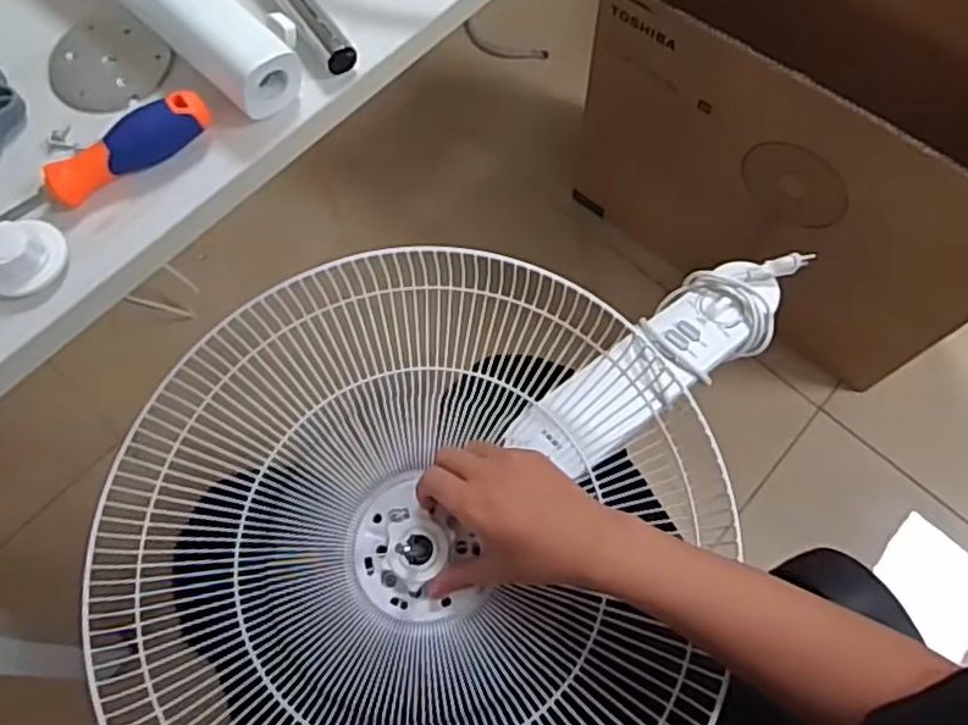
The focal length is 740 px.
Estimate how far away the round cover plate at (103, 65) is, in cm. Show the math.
Endpoints: (48, 63), (174, 63)
True size ~ 9.0 cm
Size in pixels = 174 - 48 = 126 px
Depth = focal length * true size / size in pixels = 740 * 9.0 / 126 = 52.9 cm
